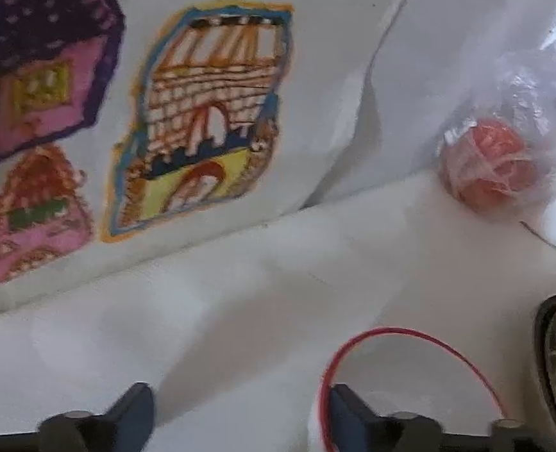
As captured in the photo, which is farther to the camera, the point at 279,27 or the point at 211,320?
the point at 211,320

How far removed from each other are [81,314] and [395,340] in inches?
4.89

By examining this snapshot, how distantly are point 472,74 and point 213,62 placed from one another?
25.5cm

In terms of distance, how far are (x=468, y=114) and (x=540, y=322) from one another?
18.6 cm

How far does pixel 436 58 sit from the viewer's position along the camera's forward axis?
287 millimetres

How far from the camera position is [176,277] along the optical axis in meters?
0.21

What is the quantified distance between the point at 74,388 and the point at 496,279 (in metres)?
0.28

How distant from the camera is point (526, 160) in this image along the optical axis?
0.33m

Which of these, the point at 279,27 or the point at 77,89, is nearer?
the point at 77,89

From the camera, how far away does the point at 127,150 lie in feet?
0.53

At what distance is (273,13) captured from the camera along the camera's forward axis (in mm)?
169

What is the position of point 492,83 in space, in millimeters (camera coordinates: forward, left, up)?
(340, -168, 115)

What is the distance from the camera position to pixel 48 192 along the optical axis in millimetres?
147

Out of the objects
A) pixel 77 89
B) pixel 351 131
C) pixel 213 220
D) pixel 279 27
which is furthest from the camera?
pixel 351 131

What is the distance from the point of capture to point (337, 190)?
0.30 m

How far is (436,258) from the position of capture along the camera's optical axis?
0.985ft

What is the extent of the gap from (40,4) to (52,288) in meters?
0.11

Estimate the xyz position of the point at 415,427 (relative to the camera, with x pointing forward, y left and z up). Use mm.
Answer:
(92, -30, -42)

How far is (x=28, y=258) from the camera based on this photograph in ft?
0.52

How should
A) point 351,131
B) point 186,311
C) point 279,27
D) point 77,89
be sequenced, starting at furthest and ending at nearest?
1. point 351,131
2. point 186,311
3. point 279,27
4. point 77,89

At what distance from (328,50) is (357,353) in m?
0.13

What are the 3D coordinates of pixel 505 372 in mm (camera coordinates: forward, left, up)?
(244, -132, -80)

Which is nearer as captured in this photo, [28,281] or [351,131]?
[28,281]
